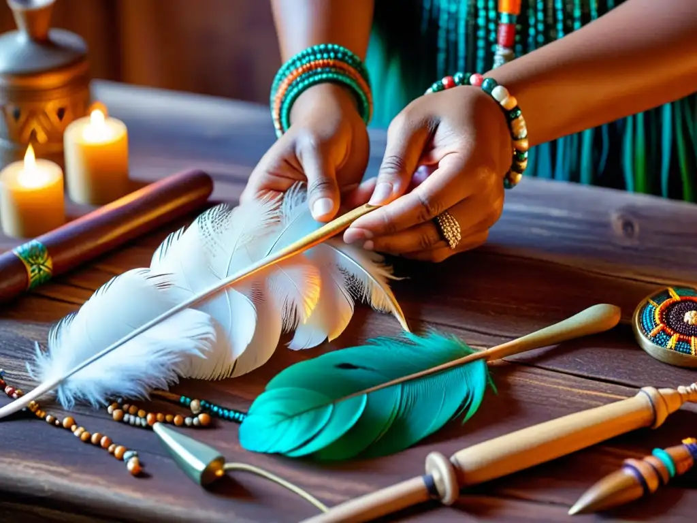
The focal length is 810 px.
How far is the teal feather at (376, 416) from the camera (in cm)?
71.1
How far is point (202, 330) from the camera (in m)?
0.816
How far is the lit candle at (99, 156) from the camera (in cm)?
106.4
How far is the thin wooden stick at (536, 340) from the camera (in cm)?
81.0
